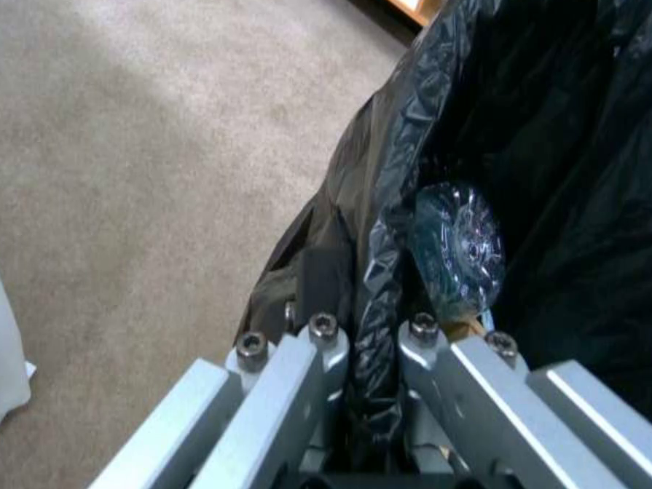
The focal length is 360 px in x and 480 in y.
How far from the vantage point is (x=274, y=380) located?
7.9cm

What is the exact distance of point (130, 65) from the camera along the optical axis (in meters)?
0.813

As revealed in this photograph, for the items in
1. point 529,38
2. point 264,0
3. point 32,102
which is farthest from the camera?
point 264,0

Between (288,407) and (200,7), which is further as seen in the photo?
(200,7)

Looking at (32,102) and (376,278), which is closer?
(376,278)

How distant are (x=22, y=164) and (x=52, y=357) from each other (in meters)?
0.297

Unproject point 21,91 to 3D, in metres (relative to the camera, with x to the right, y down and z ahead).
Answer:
(-0.594, -0.224, 0.670)

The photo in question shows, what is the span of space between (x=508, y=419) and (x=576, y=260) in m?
0.172

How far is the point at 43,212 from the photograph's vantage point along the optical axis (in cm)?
56.4

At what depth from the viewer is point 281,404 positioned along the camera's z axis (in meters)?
0.075

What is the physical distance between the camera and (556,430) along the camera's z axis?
0.068 metres

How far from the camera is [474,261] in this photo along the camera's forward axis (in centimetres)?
17.7

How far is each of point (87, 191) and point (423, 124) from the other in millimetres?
670

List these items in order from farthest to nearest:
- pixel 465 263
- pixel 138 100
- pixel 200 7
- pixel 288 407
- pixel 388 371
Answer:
pixel 200 7, pixel 138 100, pixel 465 263, pixel 388 371, pixel 288 407

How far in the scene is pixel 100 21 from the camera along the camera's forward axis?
0.858m

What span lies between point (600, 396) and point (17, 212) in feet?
2.392

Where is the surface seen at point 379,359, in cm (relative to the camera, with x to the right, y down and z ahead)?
(1.5, 2.5, 10.1)

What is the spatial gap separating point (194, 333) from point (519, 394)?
545 mm

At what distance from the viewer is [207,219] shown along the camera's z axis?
671 mm

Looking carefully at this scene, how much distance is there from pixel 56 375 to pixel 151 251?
7.61 inches

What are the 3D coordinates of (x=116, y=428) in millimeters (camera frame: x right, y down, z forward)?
(-273, 180, 455)

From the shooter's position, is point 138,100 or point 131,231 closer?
point 131,231

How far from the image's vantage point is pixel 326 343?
0.099 meters
